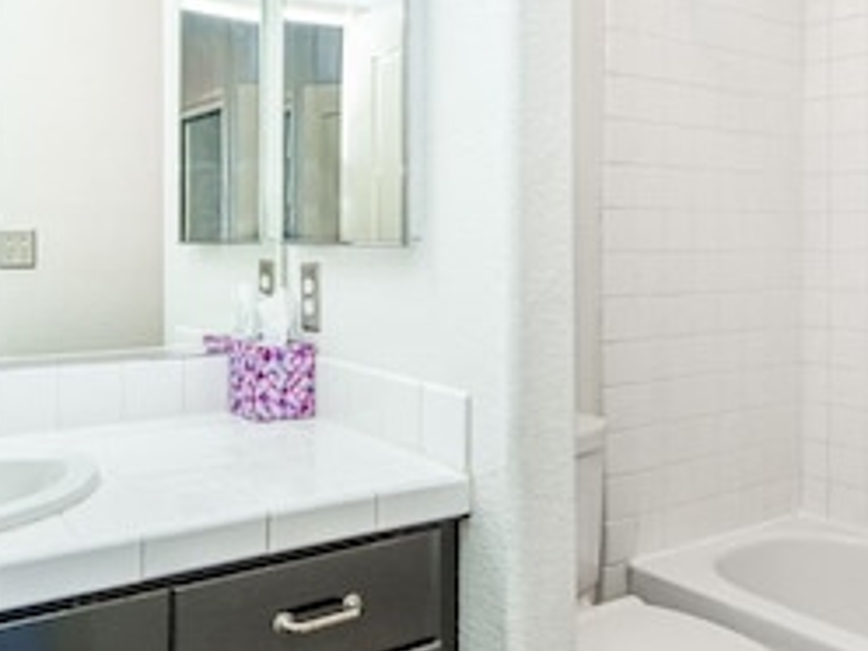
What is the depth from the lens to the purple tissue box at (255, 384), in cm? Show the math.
Opposite edges: (207, 350), (316, 351)
Real span across the line of sight: about 19.5 cm
Span in pixels = sqrt((316 - 207)^2 + (351 - 350)^2) = 109 px
Focal length: about 900 px
Distance from the camera = focal length * real span / span in pixels = 900 * 19.5 / 109 = 161.0 cm
